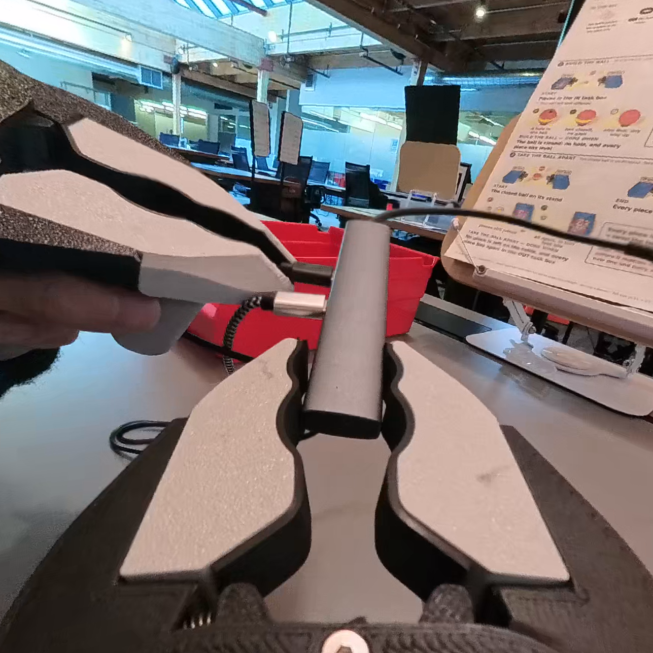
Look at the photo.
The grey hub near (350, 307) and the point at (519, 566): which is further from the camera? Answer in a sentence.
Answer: Of the grey hub near (350, 307) and the point at (519, 566), the one farther from the camera is the grey hub near (350, 307).
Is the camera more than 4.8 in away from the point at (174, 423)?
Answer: no
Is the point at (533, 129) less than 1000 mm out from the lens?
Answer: yes
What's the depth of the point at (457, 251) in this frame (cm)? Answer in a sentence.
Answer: Along the camera's viewing axis, the point at (457, 251) is 49.0 cm out.
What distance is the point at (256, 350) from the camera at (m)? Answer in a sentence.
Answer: The point at (256, 350) lies at roughly 0.394 m from the camera.
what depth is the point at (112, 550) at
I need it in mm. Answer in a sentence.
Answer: The distance between the lens and the point at (112, 550) is 64 mm.
